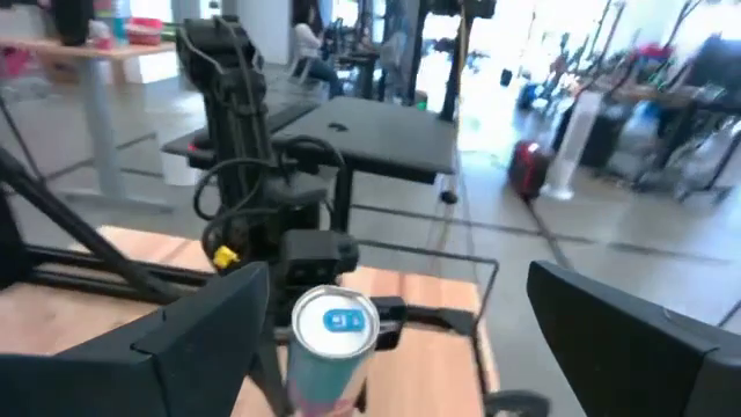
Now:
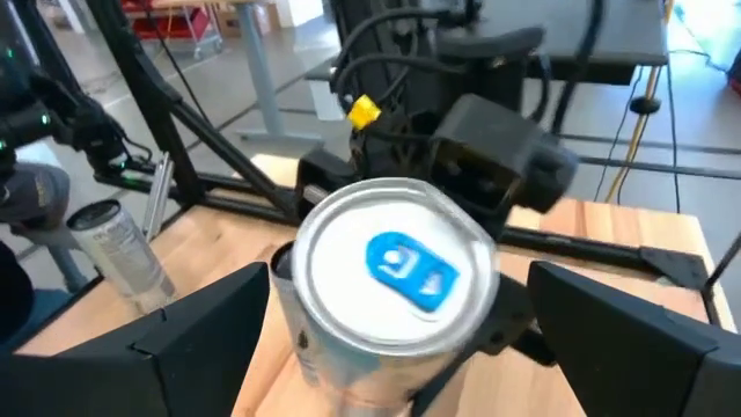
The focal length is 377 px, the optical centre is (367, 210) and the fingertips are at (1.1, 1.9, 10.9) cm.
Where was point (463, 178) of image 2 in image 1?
[306, 275]
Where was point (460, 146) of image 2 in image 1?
[301, 260]
